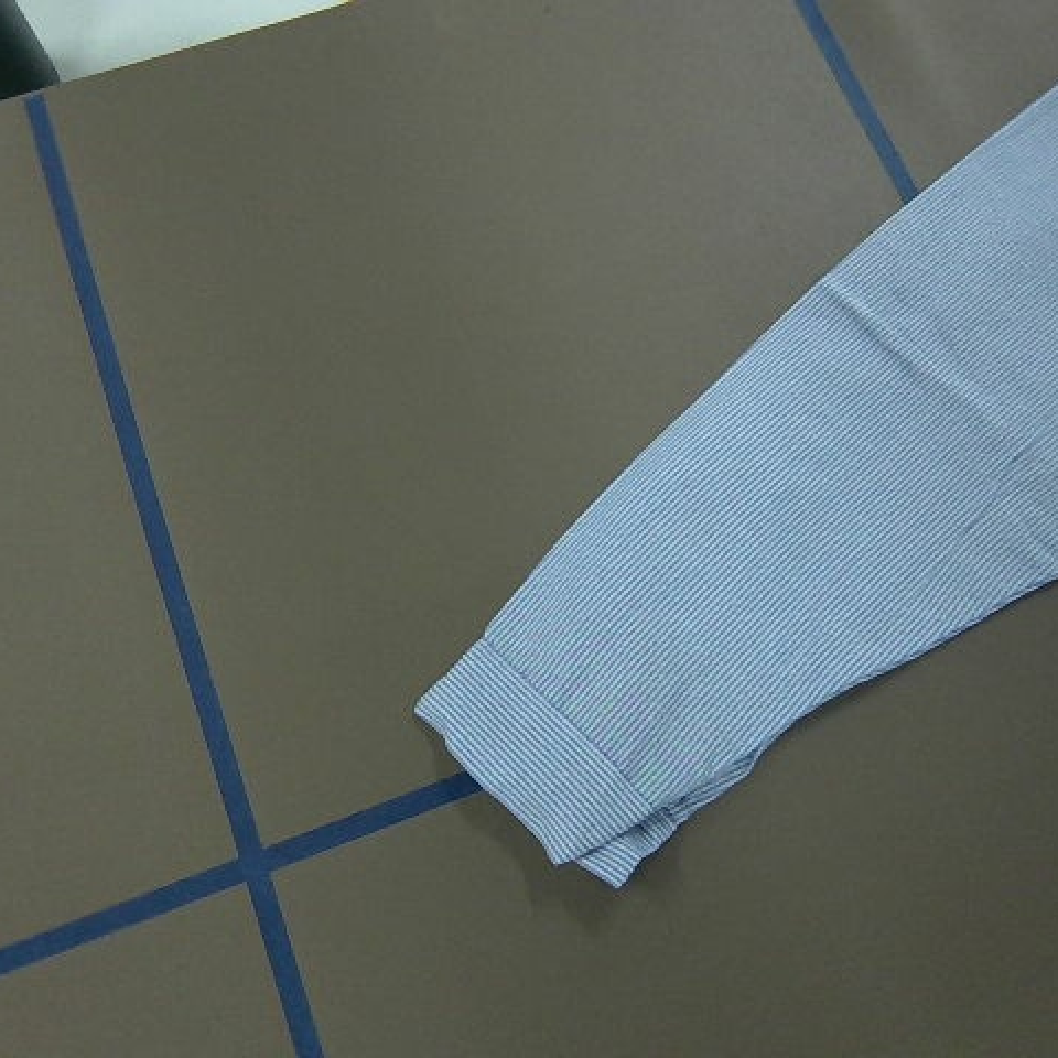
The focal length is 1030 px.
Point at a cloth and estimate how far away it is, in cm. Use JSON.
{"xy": [1015, 373], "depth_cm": 49.6}
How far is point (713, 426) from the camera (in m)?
0.48
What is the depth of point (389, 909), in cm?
42.4
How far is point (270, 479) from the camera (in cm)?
47.1
